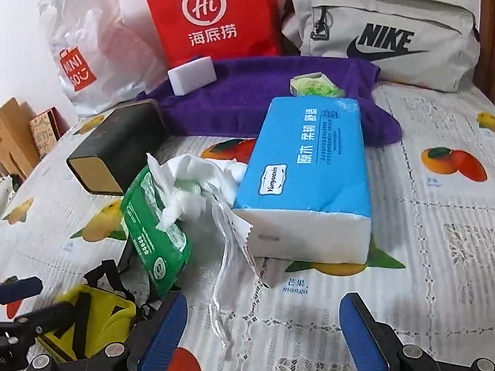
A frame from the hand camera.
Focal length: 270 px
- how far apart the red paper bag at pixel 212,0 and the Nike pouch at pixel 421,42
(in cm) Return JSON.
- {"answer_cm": 36.4}
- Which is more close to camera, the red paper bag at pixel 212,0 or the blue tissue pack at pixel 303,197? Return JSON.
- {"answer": "blue tissue pack"}
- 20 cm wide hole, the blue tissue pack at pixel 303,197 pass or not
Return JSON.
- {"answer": true}
